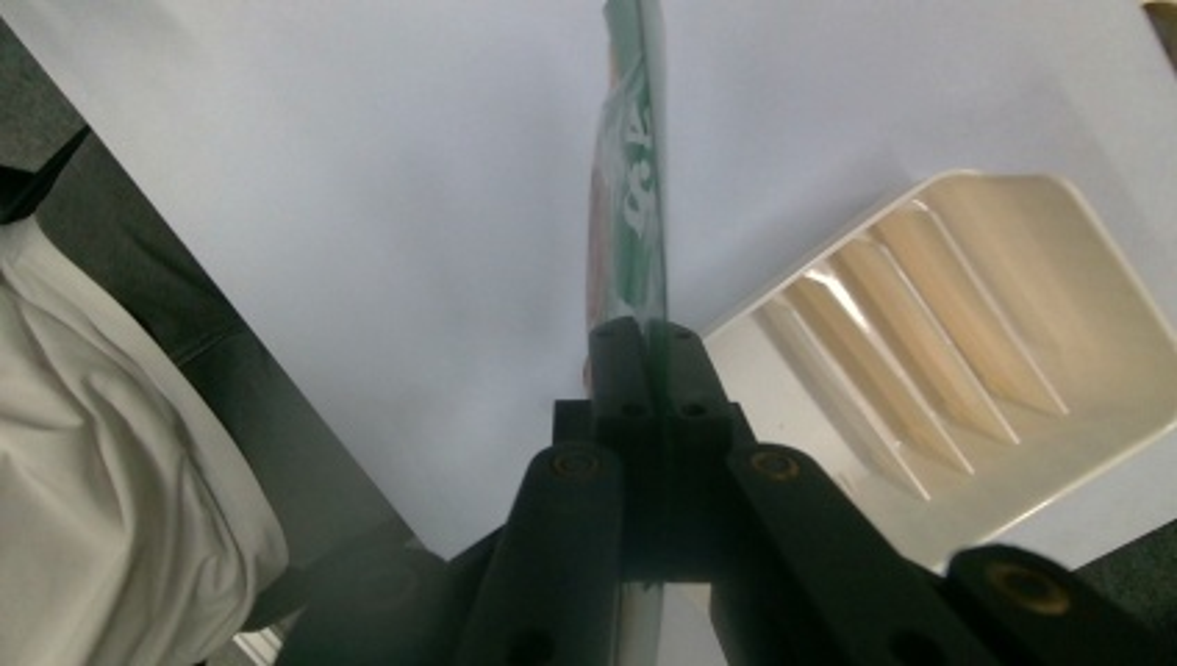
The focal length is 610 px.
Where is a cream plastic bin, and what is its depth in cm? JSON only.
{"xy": [953, 359], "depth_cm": 30.8}
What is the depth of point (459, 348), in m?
0.362
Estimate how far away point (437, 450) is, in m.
0.378
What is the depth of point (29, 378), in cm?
40.9
